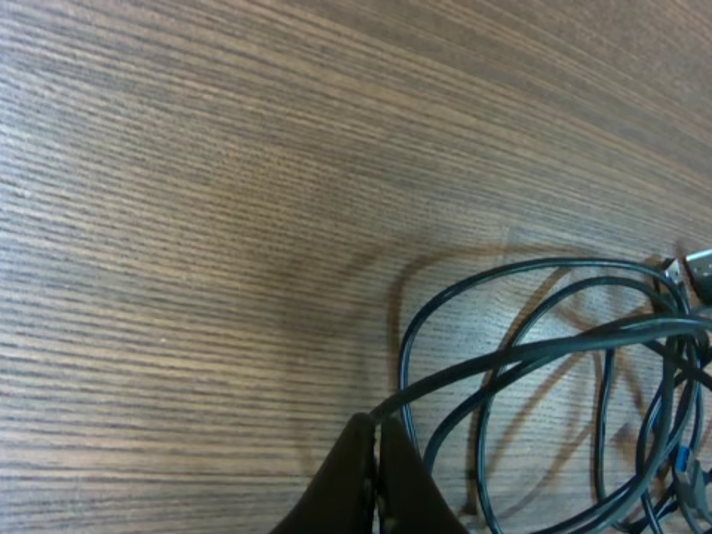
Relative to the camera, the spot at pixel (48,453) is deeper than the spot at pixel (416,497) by 6 cm.
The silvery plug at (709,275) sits 21 cm from the camera.
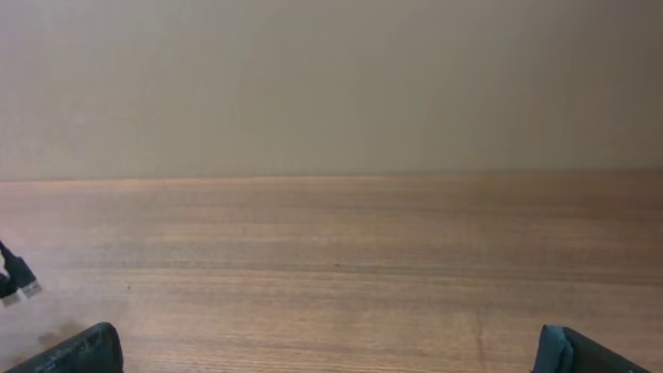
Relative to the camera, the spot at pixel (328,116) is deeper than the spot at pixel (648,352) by 29 cm.
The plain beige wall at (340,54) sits 57 cm from the camera.
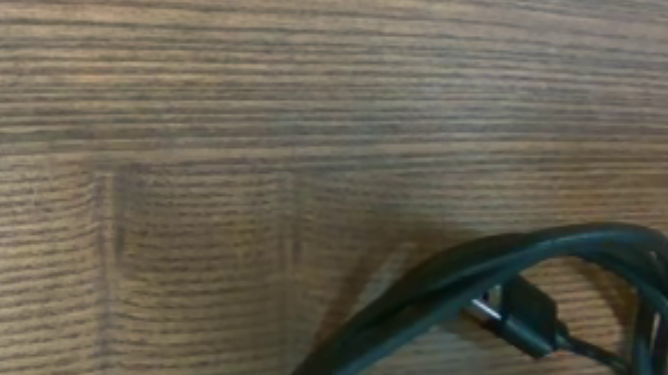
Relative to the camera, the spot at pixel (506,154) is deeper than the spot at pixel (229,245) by 3 cm.
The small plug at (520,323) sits 17 cm from the camera.
